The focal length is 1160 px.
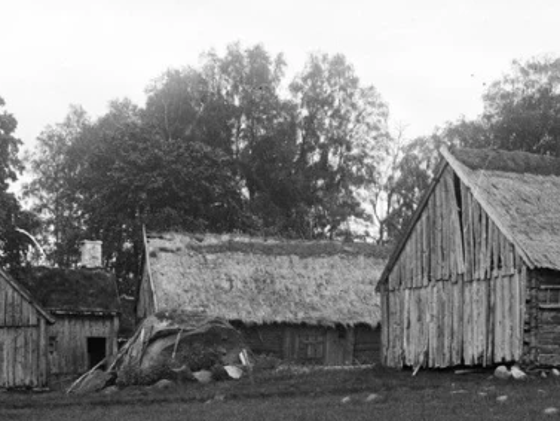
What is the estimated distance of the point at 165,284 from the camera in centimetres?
4631

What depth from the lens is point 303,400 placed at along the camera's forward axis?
86.8 ft

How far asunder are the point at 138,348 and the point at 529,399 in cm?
1674

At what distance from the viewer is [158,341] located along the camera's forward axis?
37.4 m

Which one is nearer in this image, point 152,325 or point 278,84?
point 152,325

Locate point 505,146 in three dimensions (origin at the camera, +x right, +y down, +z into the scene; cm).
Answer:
(1282, -364, 6520)

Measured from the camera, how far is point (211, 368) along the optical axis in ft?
118

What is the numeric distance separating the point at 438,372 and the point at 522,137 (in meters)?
33.4

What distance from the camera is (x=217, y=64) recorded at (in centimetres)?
7327

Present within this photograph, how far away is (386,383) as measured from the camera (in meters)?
30.0

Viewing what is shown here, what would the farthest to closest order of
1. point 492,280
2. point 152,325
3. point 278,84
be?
point 278,84 → point 152,325 → point 492,280

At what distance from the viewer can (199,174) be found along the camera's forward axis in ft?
206

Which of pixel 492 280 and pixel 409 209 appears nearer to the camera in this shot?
pixel 492 280

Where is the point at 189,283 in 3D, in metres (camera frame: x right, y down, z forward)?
(-3.61, 2.91, 46.78)

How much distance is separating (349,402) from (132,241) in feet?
131

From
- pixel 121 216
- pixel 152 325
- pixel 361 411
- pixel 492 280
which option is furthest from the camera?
pixel 121 216

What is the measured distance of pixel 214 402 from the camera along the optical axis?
1075 inches

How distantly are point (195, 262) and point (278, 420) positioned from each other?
26196 millimetres

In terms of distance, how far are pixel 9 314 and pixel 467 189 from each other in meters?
16.2

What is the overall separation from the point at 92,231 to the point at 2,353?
2506cm

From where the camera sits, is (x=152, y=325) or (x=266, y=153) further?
(x=266, y=153)

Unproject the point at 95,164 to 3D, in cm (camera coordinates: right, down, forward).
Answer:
(-1017, -255, 6517)

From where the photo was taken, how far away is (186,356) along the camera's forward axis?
120ft
